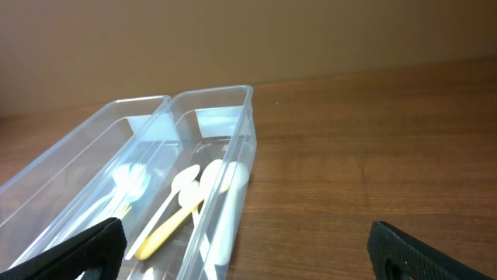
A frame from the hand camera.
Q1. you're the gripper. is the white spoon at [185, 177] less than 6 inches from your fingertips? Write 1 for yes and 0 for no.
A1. 0

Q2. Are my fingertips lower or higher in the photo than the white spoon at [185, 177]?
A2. lower

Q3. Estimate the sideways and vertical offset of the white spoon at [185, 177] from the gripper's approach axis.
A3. left 3.7 inches, down 5.5 inches

